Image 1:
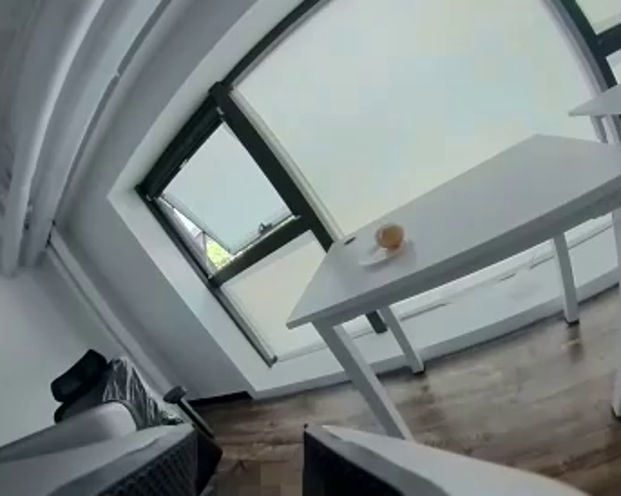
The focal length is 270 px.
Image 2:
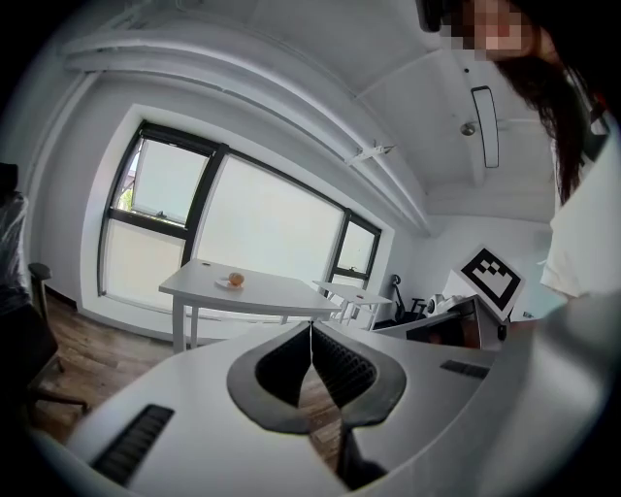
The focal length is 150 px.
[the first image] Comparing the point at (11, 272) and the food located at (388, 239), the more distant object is the point at (11, 272).
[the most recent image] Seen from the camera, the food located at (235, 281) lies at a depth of 0.67 meters.
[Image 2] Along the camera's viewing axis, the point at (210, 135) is 0.95 meters out.
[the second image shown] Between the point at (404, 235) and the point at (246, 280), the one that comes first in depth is the point at (246, 280).
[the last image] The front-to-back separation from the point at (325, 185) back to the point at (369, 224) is 0.79 meters.
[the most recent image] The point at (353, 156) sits 1.20 meters from the camera.
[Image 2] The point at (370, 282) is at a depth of 2.38 meters.
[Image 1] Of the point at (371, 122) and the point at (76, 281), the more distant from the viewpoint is the point at (76, 281).
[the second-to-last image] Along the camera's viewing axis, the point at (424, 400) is 1.10 meters out.
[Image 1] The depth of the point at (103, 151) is 1.34 meters.
